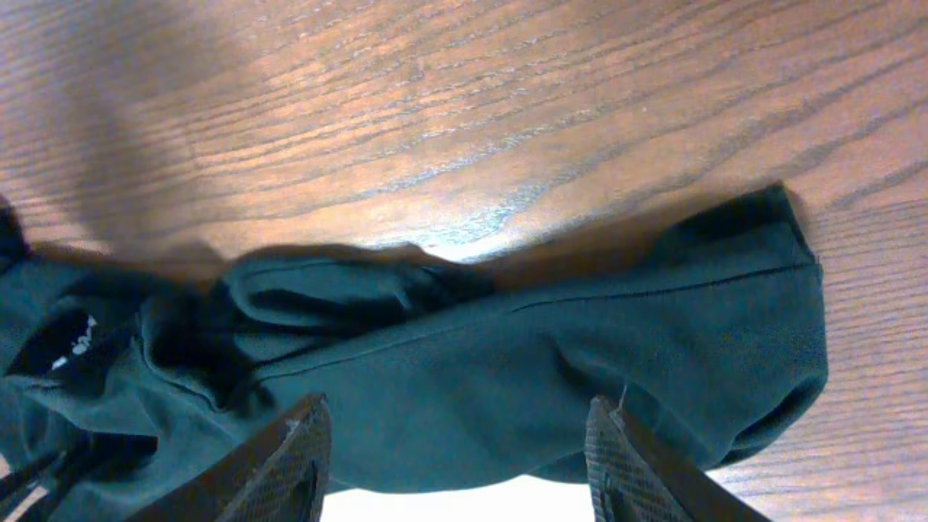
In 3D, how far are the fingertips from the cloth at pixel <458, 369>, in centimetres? 15.2 cm
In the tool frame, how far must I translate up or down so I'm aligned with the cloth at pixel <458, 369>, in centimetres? down by 8.3 cm
